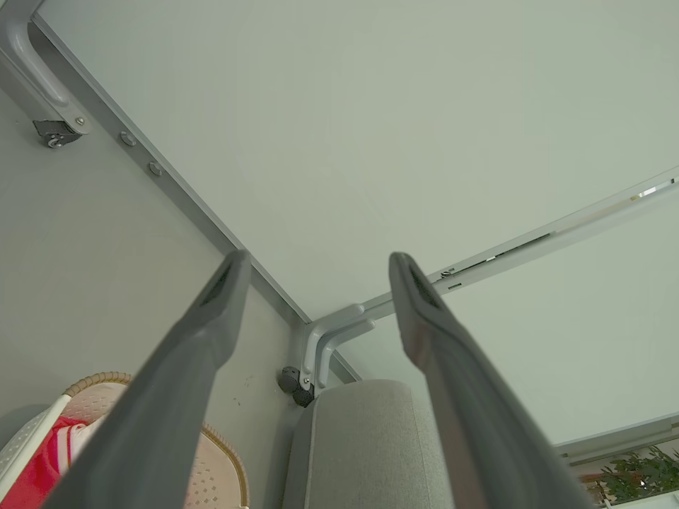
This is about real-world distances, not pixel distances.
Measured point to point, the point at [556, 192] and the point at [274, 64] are 25.3 inches apart.
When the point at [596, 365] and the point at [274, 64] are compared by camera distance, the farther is the point at [596, 365].
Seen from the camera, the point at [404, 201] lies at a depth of 30.9 inches.
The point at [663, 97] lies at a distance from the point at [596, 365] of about 31.3 inches.
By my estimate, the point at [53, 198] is 21.0 inches from the camera.
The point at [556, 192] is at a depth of 30.6 inches.
